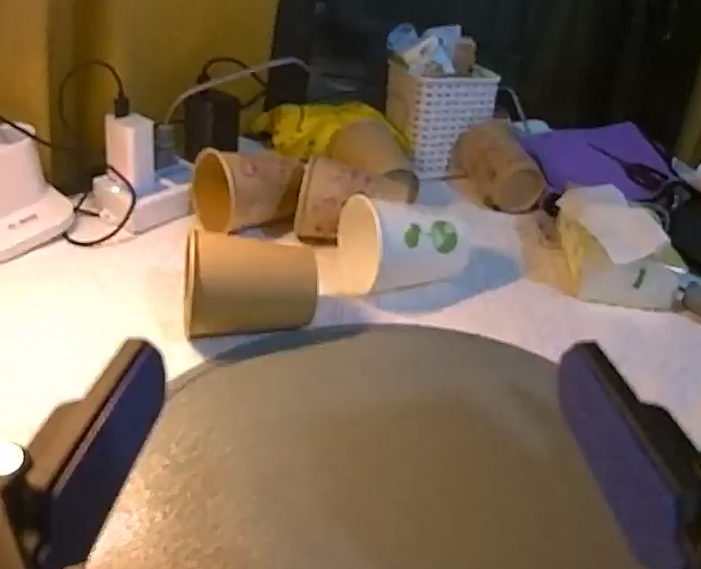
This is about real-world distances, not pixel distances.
Prompt: Kindly provide the distance between the spot at pixel x=454, y=84 and the spot at pixel x=250, y=462. Roughly is fine. Write numbers in words.
Response: Forty-three centimetres.

Prompt: What's the camera's distance to the spot at pixel x=228, y=460? Roughly is fine. Write numbers in words.
Response: Twenty-seven centimetres.

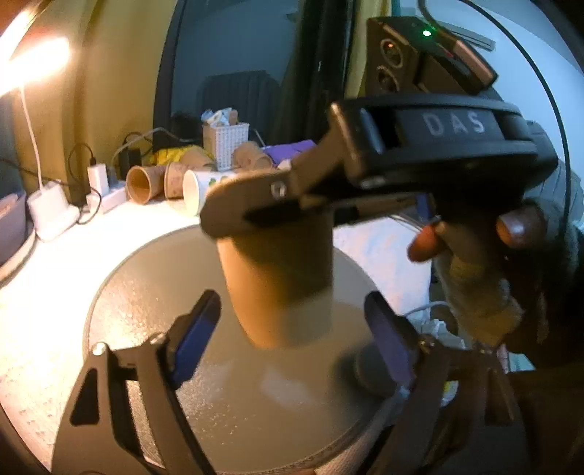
Prompt: Kindly provide the distance between the spot at pixel x=203, y=75 and the spot at pixel x=417, y=285. Roughly is fine. Write numbers in words.
Response: Seventy-five centimetres.

Prompt: What's the camera's distance to the spot at pixel x=173, y=62? Roughly is fine. Write numbers in words.
Response: Thirty-nine centimetres.

